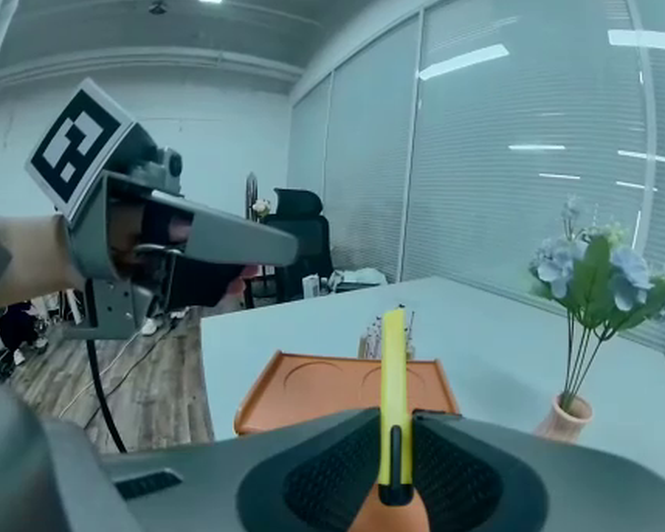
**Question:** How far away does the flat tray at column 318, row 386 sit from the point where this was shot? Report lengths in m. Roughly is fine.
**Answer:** That's 0.28 meters.

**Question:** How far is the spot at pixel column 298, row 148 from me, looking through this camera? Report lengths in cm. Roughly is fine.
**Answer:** 279 centimeters from the camera.

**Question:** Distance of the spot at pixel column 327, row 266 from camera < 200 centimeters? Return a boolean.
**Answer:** True

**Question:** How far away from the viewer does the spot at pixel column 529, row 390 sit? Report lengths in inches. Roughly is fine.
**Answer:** About 11 inches from the camera.

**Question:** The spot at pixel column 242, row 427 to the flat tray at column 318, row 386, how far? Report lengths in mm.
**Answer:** It's about 102 millimeters.

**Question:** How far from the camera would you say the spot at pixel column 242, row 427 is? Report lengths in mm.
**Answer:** Roughly 212 millimeters.

